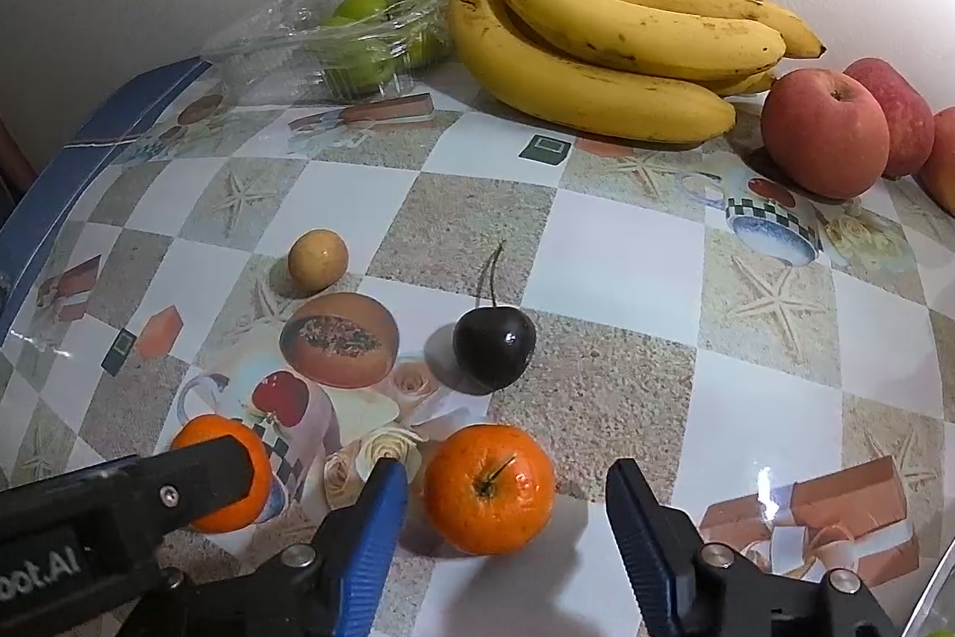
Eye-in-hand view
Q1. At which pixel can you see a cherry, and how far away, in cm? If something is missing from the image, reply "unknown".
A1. (494,338), 14.3 cm

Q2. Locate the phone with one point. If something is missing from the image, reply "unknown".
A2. unknown

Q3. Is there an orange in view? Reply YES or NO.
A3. YES

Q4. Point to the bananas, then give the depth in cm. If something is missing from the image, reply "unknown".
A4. (609,49), 17.8 cm

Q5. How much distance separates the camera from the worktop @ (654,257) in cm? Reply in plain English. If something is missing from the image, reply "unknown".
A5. From the lens, the worktop @ (654,257) is about 17.4 cm away.

